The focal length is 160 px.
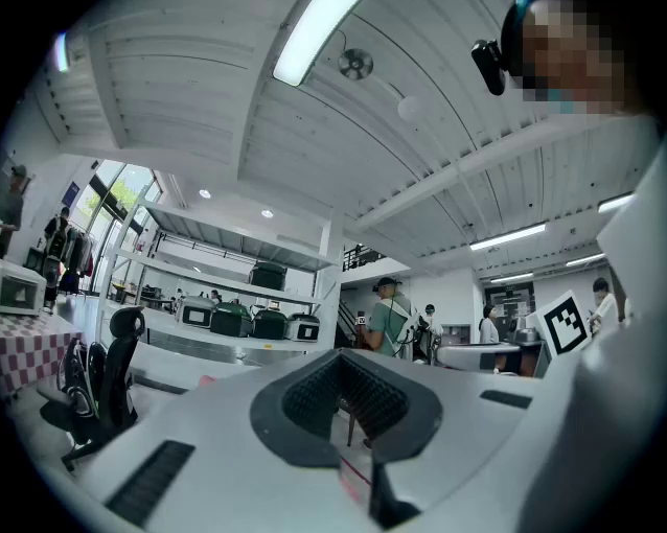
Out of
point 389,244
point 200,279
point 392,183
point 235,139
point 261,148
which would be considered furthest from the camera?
point 389,244

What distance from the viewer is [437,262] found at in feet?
10.00

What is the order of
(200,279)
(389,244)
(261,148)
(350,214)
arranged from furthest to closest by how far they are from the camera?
(389,244) > (350,214) > (261,148) > (200,279)

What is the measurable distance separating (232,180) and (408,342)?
250.9 cm

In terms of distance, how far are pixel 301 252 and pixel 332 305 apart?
570mm

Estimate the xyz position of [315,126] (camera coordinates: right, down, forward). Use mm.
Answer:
(-172, -1289, 1175)

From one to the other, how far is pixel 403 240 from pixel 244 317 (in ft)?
9.20

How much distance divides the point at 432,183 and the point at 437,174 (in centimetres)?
11.9

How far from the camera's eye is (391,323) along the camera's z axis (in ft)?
3.91

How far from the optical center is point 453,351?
0.16 m

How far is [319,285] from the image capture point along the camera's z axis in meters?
1.95

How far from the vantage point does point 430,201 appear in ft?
5.91

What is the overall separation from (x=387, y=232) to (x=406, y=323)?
190.2 cm

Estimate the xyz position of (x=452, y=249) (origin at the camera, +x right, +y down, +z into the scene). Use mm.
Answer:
(2418, -358, 2762)

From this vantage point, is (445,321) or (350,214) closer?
(350,214)

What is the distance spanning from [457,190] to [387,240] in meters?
1.48

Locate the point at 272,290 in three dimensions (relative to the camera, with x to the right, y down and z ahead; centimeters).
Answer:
(-47.5, 18.3, 117.5)

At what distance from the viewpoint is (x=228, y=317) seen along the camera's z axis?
3.479 feet

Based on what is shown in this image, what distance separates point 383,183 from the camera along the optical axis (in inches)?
67.59

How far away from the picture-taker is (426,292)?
387.1 cm

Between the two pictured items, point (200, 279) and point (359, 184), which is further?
point (359, 184)

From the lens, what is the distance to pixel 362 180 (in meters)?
1.73

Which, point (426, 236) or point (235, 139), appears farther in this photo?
point (426, 236)
